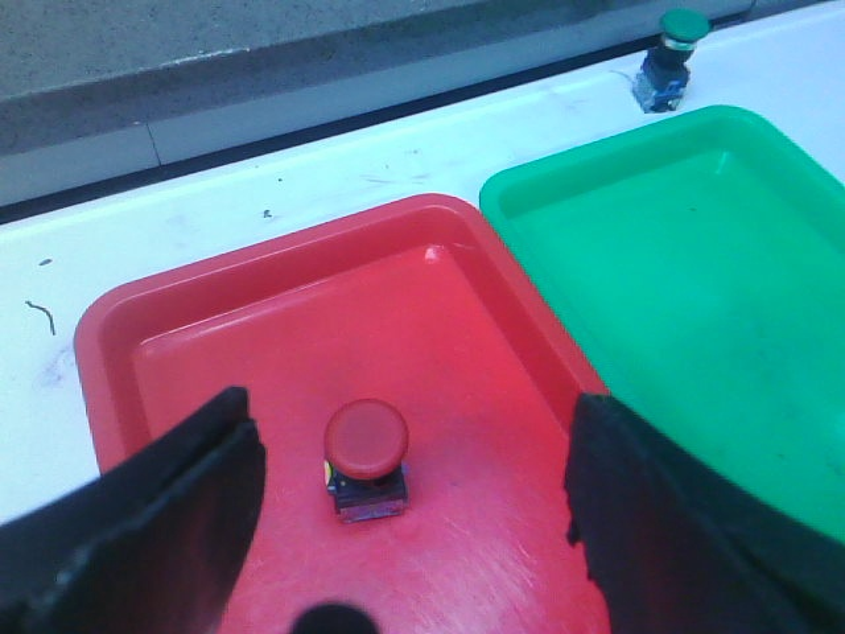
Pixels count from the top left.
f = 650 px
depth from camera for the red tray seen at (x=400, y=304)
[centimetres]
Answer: Approx. 42.7 centimetres
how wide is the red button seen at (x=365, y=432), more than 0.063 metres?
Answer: No
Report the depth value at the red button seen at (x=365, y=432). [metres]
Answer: Approx. 0.289 metres
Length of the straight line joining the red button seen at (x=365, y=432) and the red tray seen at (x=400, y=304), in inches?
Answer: Approx. 5.8 inches
